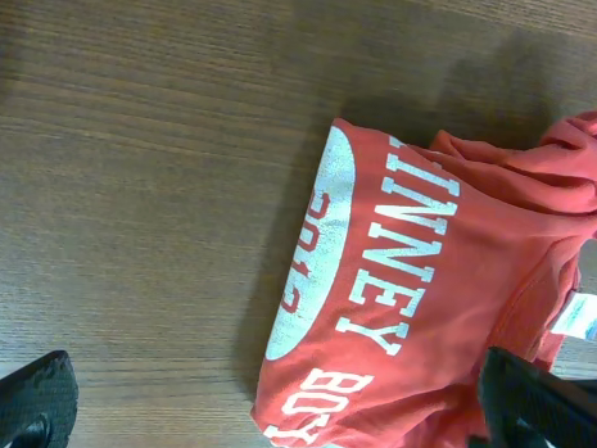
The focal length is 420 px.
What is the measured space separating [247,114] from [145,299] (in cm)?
13.2

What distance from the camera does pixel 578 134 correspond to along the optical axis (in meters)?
0.24

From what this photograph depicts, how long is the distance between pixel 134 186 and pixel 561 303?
273mm

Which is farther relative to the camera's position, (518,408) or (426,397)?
(426,397)

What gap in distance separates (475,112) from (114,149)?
22.6 cm

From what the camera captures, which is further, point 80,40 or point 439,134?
point 439,134

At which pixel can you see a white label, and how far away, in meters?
[582, 317], 0.304 meters

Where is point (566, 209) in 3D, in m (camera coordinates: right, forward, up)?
(0.157, 0.249, 0.008)

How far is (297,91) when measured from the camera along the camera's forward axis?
0.811 feet

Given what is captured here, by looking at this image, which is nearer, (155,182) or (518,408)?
(518,408)

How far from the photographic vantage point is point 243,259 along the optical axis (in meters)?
0.27

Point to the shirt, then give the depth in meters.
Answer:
[421,288], 0.243 meters

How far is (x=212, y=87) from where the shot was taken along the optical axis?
0.24 metres

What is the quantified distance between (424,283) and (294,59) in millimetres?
149

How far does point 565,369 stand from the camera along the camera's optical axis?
1.163ft

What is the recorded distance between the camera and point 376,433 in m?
0.28

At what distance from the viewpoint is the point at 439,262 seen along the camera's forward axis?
24.1 cm

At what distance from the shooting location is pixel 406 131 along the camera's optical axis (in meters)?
0.27

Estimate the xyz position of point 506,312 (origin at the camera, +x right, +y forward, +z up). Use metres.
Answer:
(0.129, 0.264, -0.055)
